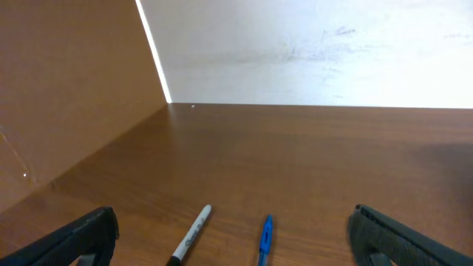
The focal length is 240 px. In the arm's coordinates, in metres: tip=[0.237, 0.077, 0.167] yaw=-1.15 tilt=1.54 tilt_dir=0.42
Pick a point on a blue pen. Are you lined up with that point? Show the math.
Blue pen: at (264, 243)
Spot straight below the gripper: below the image
Error right in the image ≈ 0.011 m
Error up in the image ≈ 0.117 m
Image right, in the arm's axes = (cos(yaw), sin(yaw)) = (cos(-1.15), sin(-1.15)) = (0.408, -0.913)
Image up, in the arm's axes = (-sin(yaw), cos(yaw)) = (0.913, 0.408)
Move = error right · image right + error up · image up = 0.011 · (0.408, -0.913) + 0.117 · (0.913, 0.408) = (0.111, 0.038) m
Target = tip + move = (0.237, 0.077) + (0.111, 0.038) = (0.348, 0.115) m
Distance to move = √(0.111² + 0.038²) = 0.117 m
Lined up (within 0.02 m)? 0.117 ≥ 0.02, so no
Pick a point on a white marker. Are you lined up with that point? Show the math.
White marker: at (178, 255)
Spot straight below the gripper: below the image
Error right in the image ≈ -0.089 m
Error up in the image ≈ 0.109 m
Image right, in the arm's axes = (cos(yaw), sin(yaw)) = (cos(-1.15), sin(-1.15)) = (0.408, -0.913)
Image up, in the arm's axes = (-sin(yaw), cos(yaw)) = (0.913, 0.408)
Move = error right · image right + error up · image up = -0.089 · (0.408, -0.913) + 0.109 · (0.913, 0.408) = (0.063, 0.126) m
Target = tip + move = (0.237, 0.077) + (0.063, 0.126) = (0.300, 0.203) m
Distance to move = √(0.063² + 0.126²) = 0.141 m
Lined up (within 0.02 m)? 0.141 ≥ 0.02, so no
